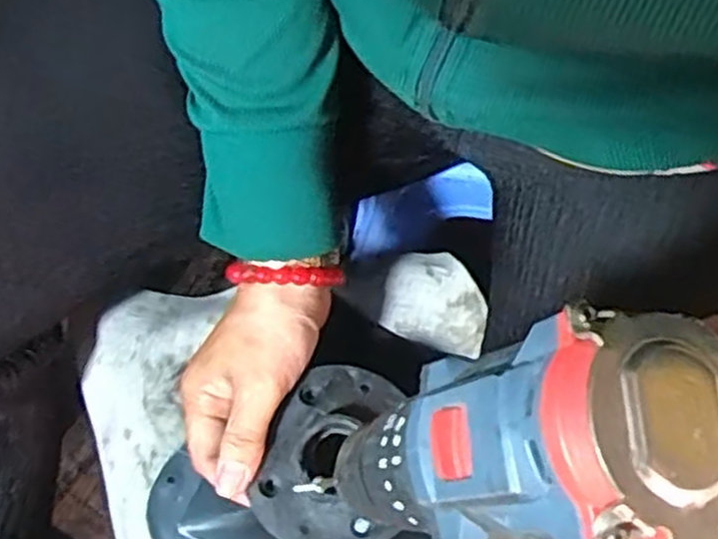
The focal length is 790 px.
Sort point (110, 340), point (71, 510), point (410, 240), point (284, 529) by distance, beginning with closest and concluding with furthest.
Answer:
point (284, 529) → point (110, 340) → point (410, 240) → point (71, 510)

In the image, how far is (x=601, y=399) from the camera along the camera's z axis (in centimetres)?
17.5

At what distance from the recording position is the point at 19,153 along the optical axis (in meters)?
0.391

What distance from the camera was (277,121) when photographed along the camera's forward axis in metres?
0.389

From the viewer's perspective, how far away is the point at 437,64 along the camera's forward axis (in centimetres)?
36.4

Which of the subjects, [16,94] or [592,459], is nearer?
[592,459]

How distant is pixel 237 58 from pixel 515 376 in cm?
24.2

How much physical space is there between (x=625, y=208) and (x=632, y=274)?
3.4cm

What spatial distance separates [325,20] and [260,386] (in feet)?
0.597

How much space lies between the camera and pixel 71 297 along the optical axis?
42.5cm

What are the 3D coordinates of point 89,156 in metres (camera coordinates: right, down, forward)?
(-0.136, -0.056, 0.408)

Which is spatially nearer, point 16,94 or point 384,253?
point 16,94

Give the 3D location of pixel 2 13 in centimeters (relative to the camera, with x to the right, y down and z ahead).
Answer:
(-17.5, -12.5, 40.1)

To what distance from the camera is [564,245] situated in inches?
16.62

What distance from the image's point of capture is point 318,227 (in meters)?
0.413

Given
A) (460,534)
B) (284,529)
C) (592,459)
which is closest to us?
(592,459)

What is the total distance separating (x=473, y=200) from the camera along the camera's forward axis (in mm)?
558

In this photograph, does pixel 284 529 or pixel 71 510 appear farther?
pixel 71 510

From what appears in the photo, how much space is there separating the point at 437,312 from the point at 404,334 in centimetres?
2.6

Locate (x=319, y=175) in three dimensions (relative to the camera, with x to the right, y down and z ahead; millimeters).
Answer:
(-20, -47, 406)

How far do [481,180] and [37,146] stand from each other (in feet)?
0.911

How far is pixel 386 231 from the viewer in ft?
2.067

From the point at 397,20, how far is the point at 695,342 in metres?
0.225
